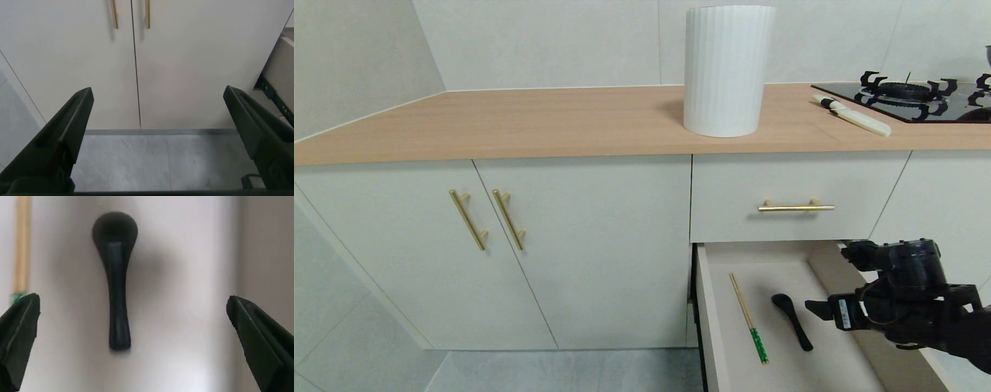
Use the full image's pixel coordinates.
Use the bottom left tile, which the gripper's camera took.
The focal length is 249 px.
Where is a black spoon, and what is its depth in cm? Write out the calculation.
Position in the image: (117, 286)
Endpoints: (115, 212), (115, 350)
Span in the image = 350 - 212 = 138 px
Physical span ≈ 15.2 cm
Distance = focal length * physical span / span in the image = 249 * 15.2 / 138 = 27.4 cm
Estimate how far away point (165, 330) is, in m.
0.276
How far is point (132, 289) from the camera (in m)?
0.282
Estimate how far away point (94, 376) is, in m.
0.265
